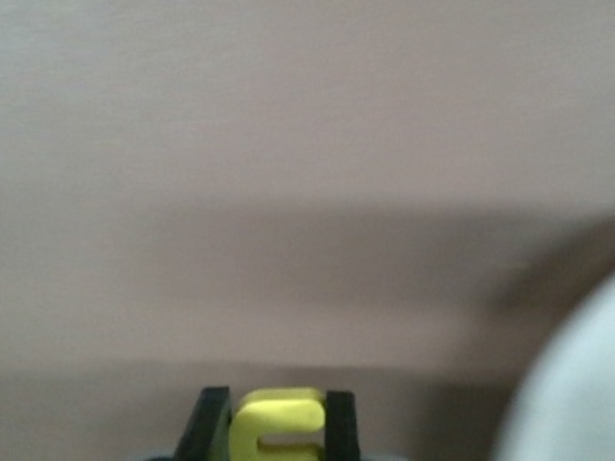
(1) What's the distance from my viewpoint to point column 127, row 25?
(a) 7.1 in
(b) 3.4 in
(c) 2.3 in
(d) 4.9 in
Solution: a
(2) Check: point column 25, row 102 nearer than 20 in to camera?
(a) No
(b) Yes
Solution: b
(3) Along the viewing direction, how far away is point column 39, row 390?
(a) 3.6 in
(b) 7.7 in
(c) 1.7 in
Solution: b
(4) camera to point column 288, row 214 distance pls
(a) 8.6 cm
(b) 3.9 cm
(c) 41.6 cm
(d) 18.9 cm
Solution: d
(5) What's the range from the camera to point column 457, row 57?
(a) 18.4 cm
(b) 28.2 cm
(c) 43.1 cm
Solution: a
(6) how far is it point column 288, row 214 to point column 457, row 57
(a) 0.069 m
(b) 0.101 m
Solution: a
